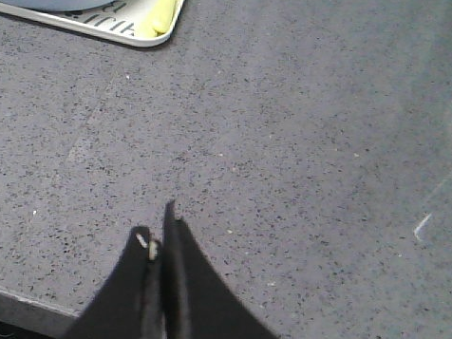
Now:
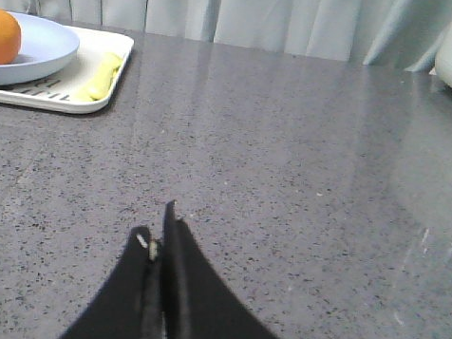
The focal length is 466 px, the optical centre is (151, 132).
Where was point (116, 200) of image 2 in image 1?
[170, 148]
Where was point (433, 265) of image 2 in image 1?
[442, 238]
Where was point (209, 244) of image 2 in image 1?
[245, 200]
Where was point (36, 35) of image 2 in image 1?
out of view
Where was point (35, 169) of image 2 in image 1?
[102, 109]
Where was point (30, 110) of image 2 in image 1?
[98, 40]
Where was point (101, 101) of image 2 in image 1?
[163, 35]
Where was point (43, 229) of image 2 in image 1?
[108, 172]
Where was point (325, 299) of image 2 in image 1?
[335, 261]
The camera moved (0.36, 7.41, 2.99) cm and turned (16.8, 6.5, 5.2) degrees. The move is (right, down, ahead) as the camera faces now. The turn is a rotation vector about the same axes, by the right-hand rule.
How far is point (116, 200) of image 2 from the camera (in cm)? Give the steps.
Same point in image 1: (170, 148)
Lens distortion: small
With the camera's turn undone = (170, 148) rotated by (-16.8, -6.5, -5.2) degrees = (124, 291)
Shift in y = 291 - 200 = 91 px
Pixels from centre = 291 - 132 = 159 px
Depth = (focal length * move down - pixels from centre * move ahead) / shift = (466 * 7.41 - 159 * 2.99) / 91 = (3453.06 - 475.41) / 91 = 2977.65 / 91 = 32.7 cm
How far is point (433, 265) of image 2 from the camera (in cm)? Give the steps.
Same point in image 1: (442, 238)
Lens distortion: small
With the camera's turn undone = (442, 238) rotated by (-16.8, -6.5, -5.2) degrees = (414, 356)
Shift in y = 356 - 265 = 91 px
Pixels from centre = 356 - 132 = 224 px
Depth = (focal length * move down - pixels from centre * move ahead) / shift = (466 * 7.41 - 224 * 2.99) / 91 = (3453.06 - 669.76) / 91 = 2783.3 / 91 = 30.6 cm
